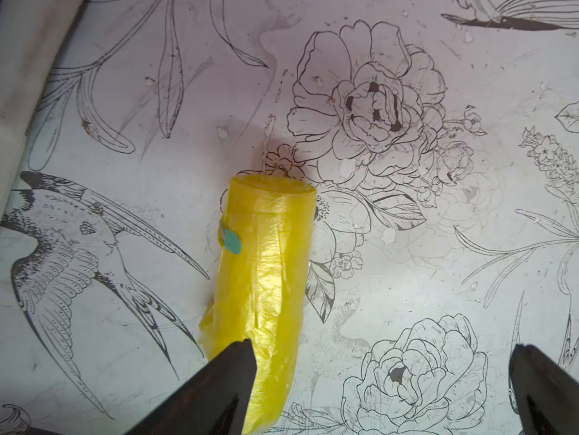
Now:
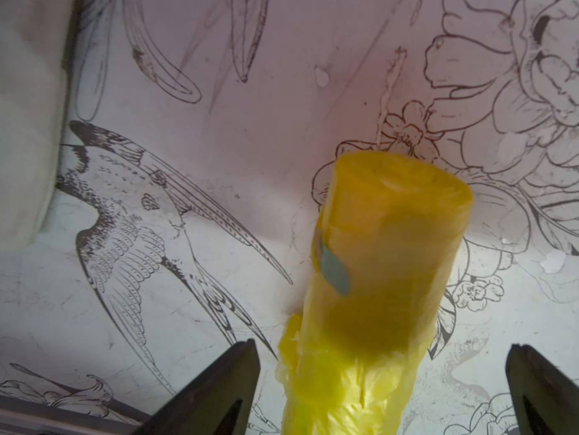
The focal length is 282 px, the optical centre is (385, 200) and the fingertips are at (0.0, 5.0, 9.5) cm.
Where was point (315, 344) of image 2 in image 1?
[222, 296]
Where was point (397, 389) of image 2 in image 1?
[281, 314]
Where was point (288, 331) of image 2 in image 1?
[206, 314]
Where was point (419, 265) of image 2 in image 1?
[284, 230]
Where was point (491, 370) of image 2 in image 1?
[367, 324]
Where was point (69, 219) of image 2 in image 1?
[7, 250]
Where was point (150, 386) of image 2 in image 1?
[74, 402]
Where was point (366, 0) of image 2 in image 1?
[247, 90]
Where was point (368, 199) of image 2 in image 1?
[247, 194]
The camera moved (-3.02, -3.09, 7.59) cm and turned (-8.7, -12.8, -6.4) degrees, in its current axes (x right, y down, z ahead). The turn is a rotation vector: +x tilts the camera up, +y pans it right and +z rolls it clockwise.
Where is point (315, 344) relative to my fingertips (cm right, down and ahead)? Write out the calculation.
In image 1: (222, 296)
Lens distortion: small
With the camera's turn undone = (222, 296) rotated by (8.7, 12.8, 6.4) degrees = (295, 231)
Disparity in y = 231 - 344 = -113 px
Pixels from centre = 231 - 200 = 31 px
Depth = (focal length × move down - pixels from centre × move ahead) / disparity = (282 × (-3.09) - 31 × 7.59) / (-113) = (-871.38 - 235.29) / (-113) = -1106.67 / (-113) = 9.8 cm
Right of the camera ≈ -2.4 cm
Down from the camera ≈ 4.7 cm
Offset = (right, down, depth) - fingertips = (-2.4, 4.7, 9.8) - (0.0, 5.0, 9.5) = (-2.4, -0.3, 0.3) cm
If I closed now, would that point be between the fingertips? maybe
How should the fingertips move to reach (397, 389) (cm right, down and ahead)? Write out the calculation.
In image 1: (281, 314)
Lens distortion: small
With the camera's turn undone = (281, 314) rotated by (8.7, 12.8, 6.4) degrees = (343, 254)
Disparity in y = 254 - 389 = -135 px
Pixels from centre = 254 - 200 = 54 px
Depth = (focal length × move down - pixels from centre × move ahead) / disparity = (282 × (-3.09) - 54 × 7.59) / (-135) = (-871.38 - 409.86) / (-135) = -1281.24 / (-135) = 9.5 cm
Right of the camera ≈ 0.4 cm
Down from the camera ≈ 6.0 cm
Offset = (right, down, depth) - fingertips = (0.4, 6.0, 9.5) - (0.0, 5.0, 9.5) = (0.4, 1.0, 0.0) cm
If I closed now, would that point be between the fingertips? yes
